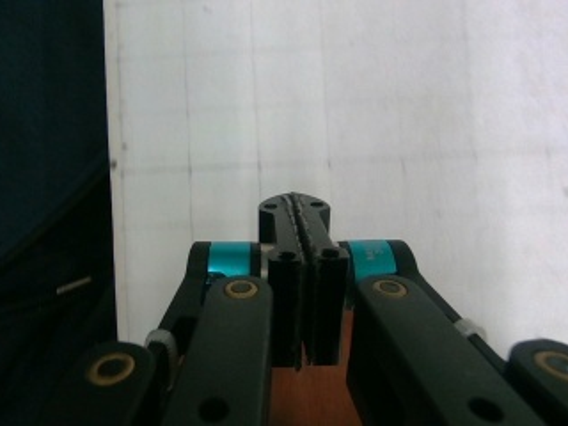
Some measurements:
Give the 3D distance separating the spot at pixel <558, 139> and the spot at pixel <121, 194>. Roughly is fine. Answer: 15 cm
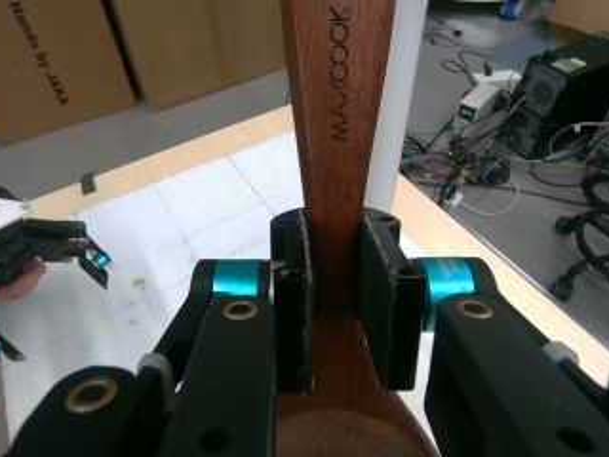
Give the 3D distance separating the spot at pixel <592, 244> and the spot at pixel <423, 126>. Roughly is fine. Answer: 76 cm
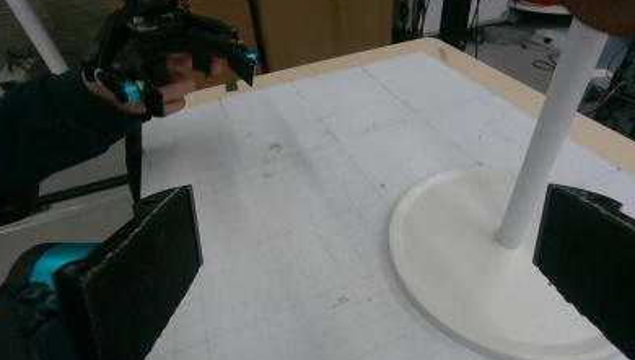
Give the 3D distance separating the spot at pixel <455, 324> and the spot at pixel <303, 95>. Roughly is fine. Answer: 42 cm
